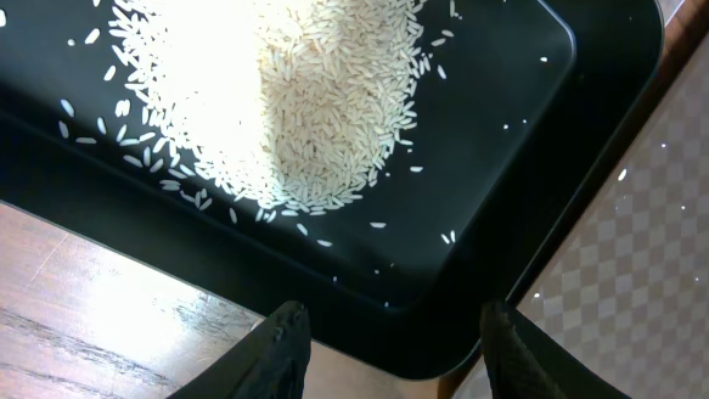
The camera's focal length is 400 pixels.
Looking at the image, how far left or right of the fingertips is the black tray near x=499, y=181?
The TCP must translate sideways to align with the black tray near x=499, y=181, by 5.5 centimeters right.

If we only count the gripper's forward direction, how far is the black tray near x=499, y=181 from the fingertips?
Along the gripper's pointing direction, the black tray near x=499, y=181 lies ahead of the fingertips by 10.9 centimeters.

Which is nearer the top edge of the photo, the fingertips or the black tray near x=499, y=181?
The black tray near x=499, y=181 is closer to the top edge than the fingertips.

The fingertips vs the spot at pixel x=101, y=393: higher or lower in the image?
In the image, the fingertips appear higher than the spot at pixel x=101, y=393.

